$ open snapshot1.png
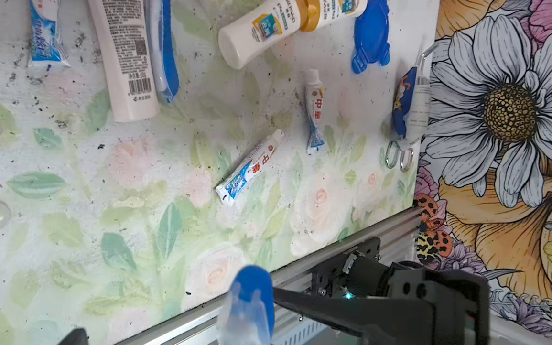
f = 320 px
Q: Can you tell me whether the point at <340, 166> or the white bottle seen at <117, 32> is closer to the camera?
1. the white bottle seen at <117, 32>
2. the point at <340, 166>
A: 1.
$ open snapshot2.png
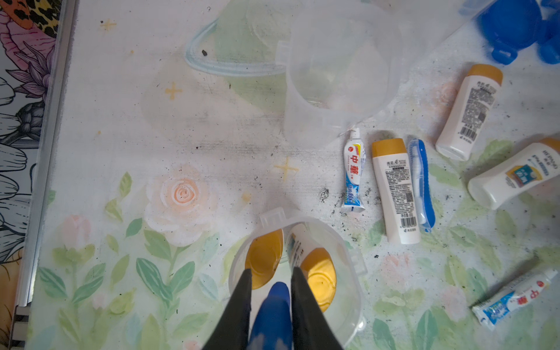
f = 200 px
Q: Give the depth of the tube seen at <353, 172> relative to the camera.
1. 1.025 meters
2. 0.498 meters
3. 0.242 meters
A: 3.
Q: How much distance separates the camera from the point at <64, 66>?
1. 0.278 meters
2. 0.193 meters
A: 1.
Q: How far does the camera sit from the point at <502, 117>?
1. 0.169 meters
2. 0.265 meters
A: 2.
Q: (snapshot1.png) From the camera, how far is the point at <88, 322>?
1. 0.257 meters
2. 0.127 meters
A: 1.
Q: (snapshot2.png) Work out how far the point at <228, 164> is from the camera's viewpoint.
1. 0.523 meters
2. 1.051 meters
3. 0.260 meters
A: 3.
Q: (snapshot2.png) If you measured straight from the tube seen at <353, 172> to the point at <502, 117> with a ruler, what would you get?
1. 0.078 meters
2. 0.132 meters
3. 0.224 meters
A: 3.
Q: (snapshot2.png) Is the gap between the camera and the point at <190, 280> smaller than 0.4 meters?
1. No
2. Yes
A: 2.
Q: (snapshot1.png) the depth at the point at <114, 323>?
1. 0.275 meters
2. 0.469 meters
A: 1.
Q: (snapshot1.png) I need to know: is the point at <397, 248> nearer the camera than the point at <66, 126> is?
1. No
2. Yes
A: 1.
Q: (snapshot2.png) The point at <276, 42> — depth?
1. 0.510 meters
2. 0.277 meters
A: 2.
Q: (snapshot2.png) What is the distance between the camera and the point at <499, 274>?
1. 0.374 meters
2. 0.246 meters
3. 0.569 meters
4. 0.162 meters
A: 2.
